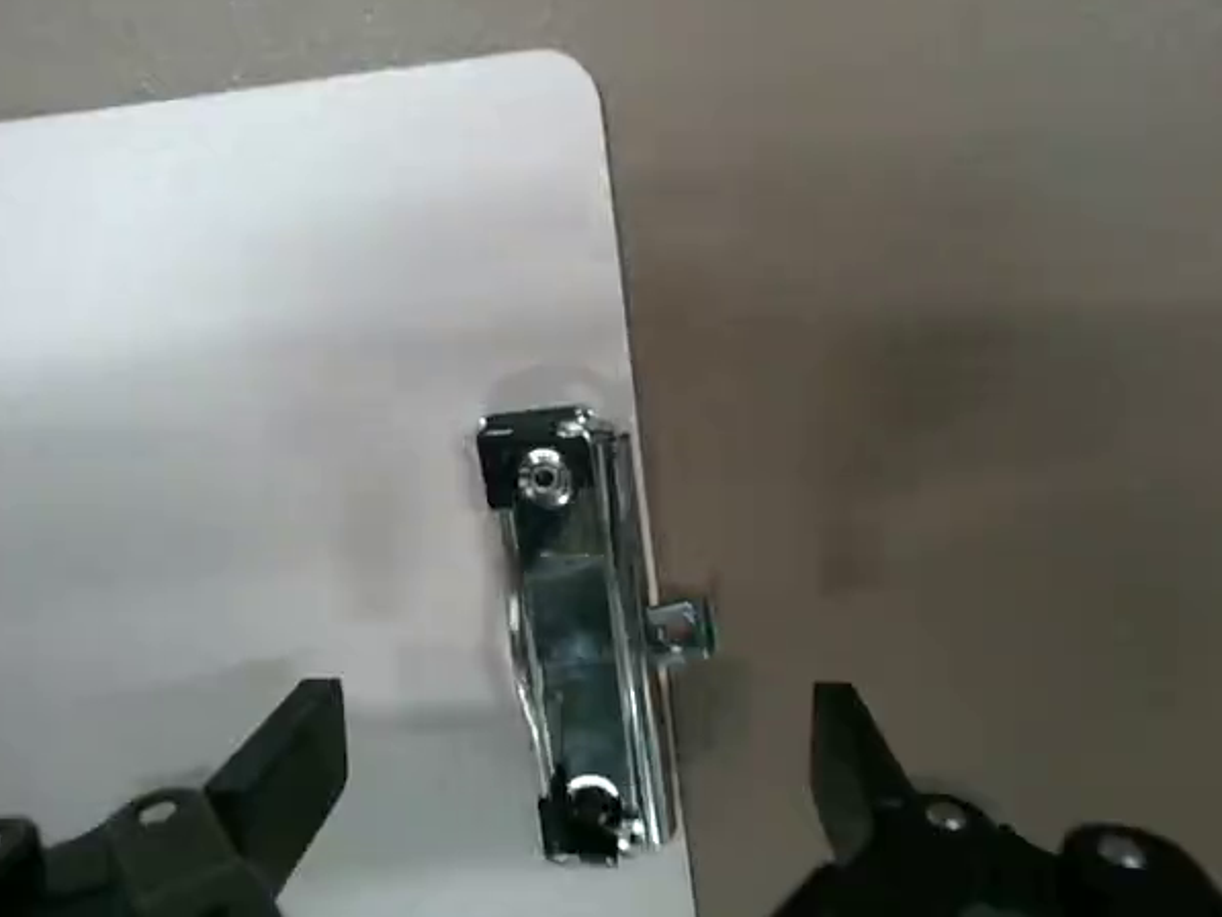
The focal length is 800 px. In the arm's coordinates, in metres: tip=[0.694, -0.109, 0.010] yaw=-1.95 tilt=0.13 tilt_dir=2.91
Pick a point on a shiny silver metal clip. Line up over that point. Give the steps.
Shiny silver metal clip: at (576, 631)
Going straight down, the gripper lands at: (584, 690)
Gap right in the picture ≈ -0.001 m
Gap up in the picture ≈ 0.013 m
Picture right, in the arm's axes = (cos(yaw), sin(yaw)) = (cos(-1.95), sin(-1.95)) = (-0.370, -0.929)
Picture up, in the arm's axes = (-sin(yaw), cos(yaw)) = (0.929, -0.370)
Move = gap right × picture right + gap up × picture up = -0.001 × (-0.370, -0.929) + 0.013 × (0.929, -0.370) = (0.012, -0.004) m
New position = tip + move = (0.694, -0.109) + (0.012, -0.004) = (0.706, -0.113) m
Length of the move = √(0.012² + (-0.004)²) = 0.013 m
Lined up before the move (within 0.02 m)? 0.013 < 0.02, so yes
